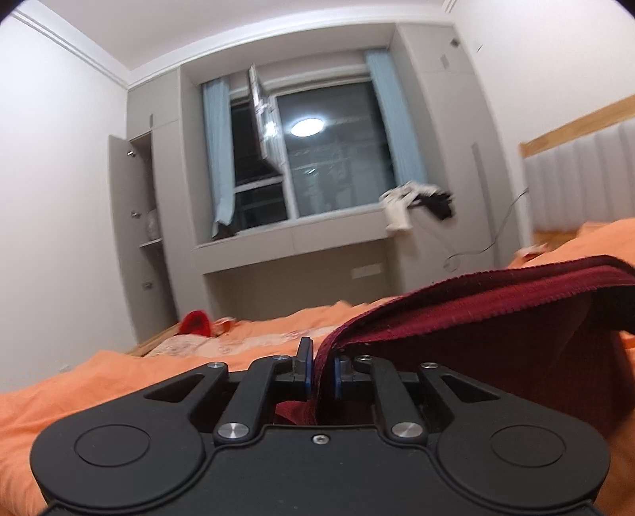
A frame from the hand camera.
greater camera distance (pixel (293, 141), the bed @ (99, 380)) - Pixel (293, 141)
camera-nearest of pixel (146, 280) and pixel (66, 266) - Pixel (66, 266)
estimated depth of pixel (113, 63) - 1.53 meters
